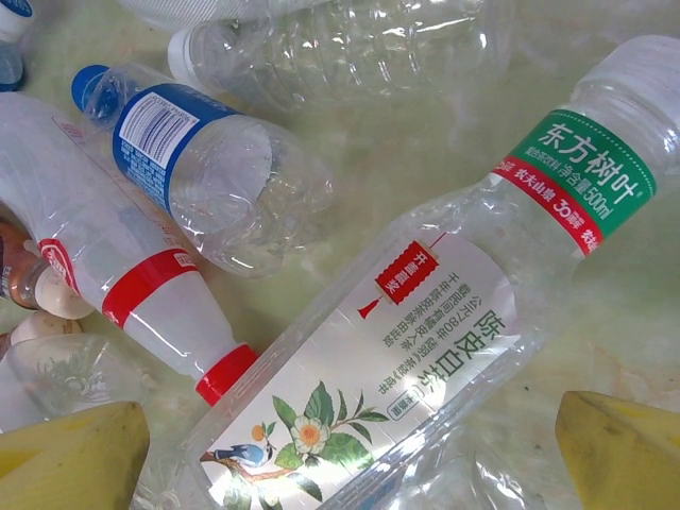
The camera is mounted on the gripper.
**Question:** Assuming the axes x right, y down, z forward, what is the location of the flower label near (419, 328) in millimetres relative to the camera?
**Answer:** (22, 21, 119)

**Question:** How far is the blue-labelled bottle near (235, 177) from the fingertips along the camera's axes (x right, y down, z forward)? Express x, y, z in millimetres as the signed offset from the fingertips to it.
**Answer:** (-43, -66, 65)

